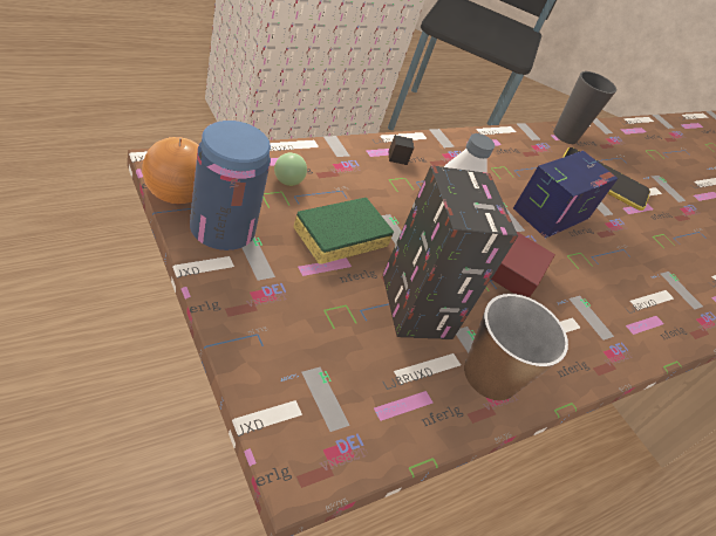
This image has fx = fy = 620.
Prompt: Which of these is closer to the viewer: the box located at x=523, y=267 or the block located at x=401, y=150?
Response: The box.

Prompt: distance from camera to the sponge located at x=342, y=229? (Unit: cm)
Response: About 74.5 centimetres.

Prompt: Which of the cup located at x=584, y=105 and the spot at x=469, y=357 is at the front, depth-wise?
Response: The spot at x=469, y=357.

Prompt: Which of the spot at x=581, y=217 and the spot at x=140, y=138 is at the greater distance from the camera?
Response: The spot at x=140, y=138.

Prompt: Depth estimate for the spot at x=560, y=149, please. (Unit: cm)
Response: About 108.6 centimetres.

Prompt: the depth at the spot at x=384, y=344? (Unit: cm)
Response: About 67.7 centimetres.

